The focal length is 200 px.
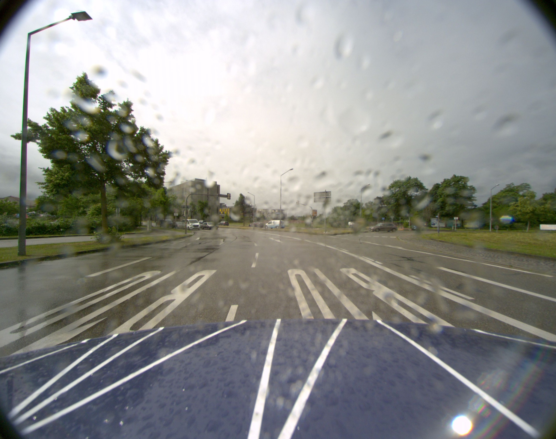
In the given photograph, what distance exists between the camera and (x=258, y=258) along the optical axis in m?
8.77

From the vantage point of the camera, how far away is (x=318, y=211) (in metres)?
47.2

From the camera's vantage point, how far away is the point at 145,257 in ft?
29.4

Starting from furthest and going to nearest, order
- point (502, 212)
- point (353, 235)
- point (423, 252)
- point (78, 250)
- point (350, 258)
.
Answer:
point (502, 212) > point (353, 235) > point (78, 250) > point (423, 252) > point (350, 258)

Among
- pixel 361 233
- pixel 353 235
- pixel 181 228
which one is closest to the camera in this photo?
pixel 353 235

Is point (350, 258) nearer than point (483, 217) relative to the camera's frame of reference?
Yes

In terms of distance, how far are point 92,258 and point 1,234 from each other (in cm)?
1697

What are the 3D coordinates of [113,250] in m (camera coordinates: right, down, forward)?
(-9.34, 1.65, 11.02)

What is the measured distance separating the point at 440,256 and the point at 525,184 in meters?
92.4

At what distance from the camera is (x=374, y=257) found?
8.88 meters

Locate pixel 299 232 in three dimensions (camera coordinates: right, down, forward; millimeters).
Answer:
(2737, 1440, 25745)

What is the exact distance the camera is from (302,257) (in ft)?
29.2

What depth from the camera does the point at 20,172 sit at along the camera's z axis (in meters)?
8.10

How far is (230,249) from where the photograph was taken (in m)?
11.7

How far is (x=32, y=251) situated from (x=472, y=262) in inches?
805

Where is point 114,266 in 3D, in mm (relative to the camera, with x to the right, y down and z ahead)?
(-6165, 1683, 7333)

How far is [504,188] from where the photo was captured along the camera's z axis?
6678 centimetres

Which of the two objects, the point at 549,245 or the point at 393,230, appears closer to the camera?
the point at 549,245

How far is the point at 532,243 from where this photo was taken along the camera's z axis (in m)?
12.0

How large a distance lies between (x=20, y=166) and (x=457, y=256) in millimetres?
18923

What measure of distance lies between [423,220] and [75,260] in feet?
249

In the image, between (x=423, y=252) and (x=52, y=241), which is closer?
(x=423, y=252)

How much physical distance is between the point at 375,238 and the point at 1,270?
70.7 feet
